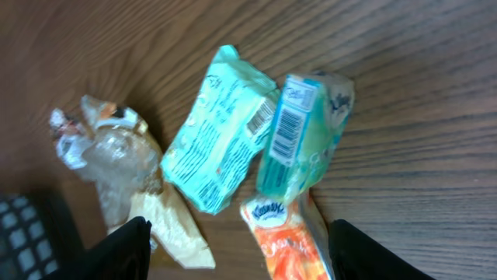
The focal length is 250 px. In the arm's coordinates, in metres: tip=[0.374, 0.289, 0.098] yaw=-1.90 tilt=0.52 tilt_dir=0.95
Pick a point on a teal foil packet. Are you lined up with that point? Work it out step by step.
Teal foil packet: at (221, 137)
Where the gripper would land: (293, 178)
Offset right in the picture ≈ -0.069 m
Offset up in the picture ≈ 0.006 m
Picture right, in the arm's axes = (cos(yaw), sin(yaw)) = (cos(-1.90), sin(-1.90)) = (-0.323, -0.946)
Picture up, in the arm's axes = (-sin(yaw), cos(yaw)) = (0.946, -0.323)
Move = offset right × picture right + offset up × picture up = -0.069 × (-0.323, -0.946) + 0.006 × (0.946, -0.323) = (0.028, 0.063) m
Goal = tip + move = (0.374, 0.289) + (0.028, 0.063) = (0.402, 0.352) m
Length of the move = √(0.028² + 0.063²) = 0.069 m
Lined up (within 0.02 m)? 0.069 ≥ 0.02, so no
